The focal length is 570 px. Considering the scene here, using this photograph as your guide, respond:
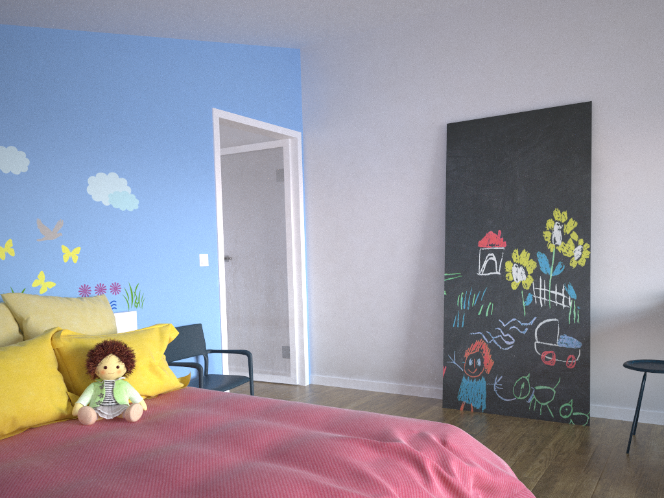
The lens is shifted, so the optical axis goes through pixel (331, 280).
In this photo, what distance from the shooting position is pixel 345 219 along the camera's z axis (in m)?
4.65

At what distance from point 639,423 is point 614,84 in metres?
2.10

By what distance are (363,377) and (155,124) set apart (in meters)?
2.46

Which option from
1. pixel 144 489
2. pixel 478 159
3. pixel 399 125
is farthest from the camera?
pixel 399 125

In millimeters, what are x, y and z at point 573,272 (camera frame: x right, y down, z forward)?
(1519, -54, 3611)

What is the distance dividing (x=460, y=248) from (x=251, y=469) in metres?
2.70

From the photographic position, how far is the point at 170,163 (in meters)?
3.63

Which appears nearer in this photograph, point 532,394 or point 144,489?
point 144,489

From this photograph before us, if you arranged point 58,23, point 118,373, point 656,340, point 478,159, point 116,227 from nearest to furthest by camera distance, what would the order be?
point 118,373, point 58,23, point 116,227, point 656,340, point 478,159

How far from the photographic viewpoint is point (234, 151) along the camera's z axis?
5045mm

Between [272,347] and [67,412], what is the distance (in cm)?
275

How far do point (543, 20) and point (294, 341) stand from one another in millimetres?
2995

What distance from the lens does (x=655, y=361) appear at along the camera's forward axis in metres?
3.22

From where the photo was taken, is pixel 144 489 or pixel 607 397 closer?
pixel 144 489

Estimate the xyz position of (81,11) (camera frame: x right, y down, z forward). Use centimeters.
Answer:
(-120, -129, 276)

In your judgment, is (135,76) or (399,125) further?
(399,125)

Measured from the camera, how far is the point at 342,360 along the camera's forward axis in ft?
15.5

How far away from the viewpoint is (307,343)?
486 cm

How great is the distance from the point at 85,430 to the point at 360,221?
113 inches

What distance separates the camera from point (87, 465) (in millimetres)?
1801

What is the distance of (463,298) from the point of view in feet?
13.1

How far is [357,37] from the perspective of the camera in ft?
14.8

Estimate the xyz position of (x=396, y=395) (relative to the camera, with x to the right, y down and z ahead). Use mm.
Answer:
(496, 887, 4416)
